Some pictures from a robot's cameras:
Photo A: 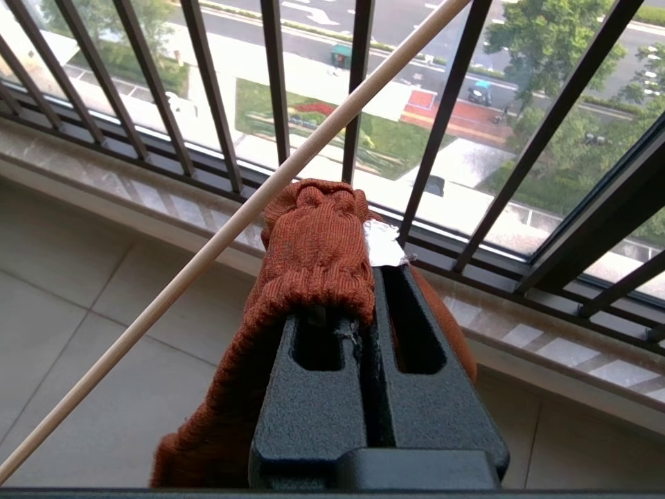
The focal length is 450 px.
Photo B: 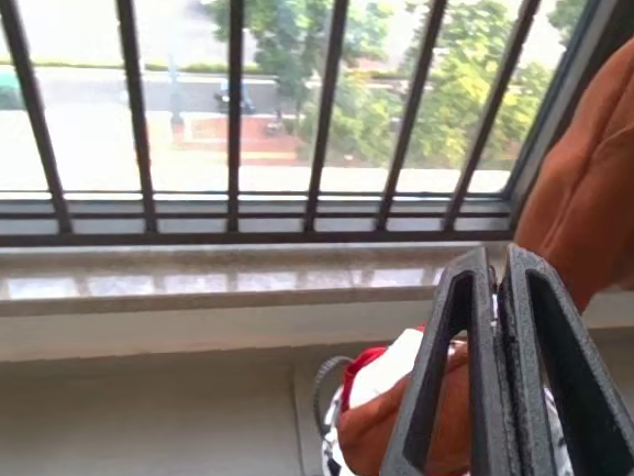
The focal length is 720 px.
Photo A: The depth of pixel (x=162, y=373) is 0.973 meters.
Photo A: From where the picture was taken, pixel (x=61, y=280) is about 1.046 meters away.
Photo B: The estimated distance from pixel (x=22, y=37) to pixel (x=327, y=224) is 0.469 meters.
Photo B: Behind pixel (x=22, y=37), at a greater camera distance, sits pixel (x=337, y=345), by 0.334 meters.
